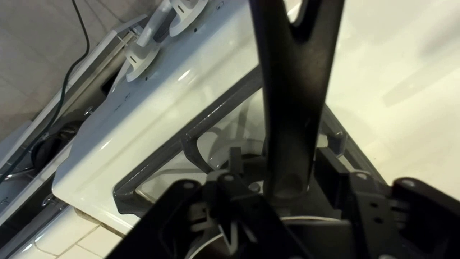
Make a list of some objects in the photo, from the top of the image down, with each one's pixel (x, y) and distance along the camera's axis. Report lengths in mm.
1. white stove knob: [139, 57]; 283 mm
2. white gas stove: [200, 98]; 255 mm
3. black stove grate: [127, 200]; 309 mm

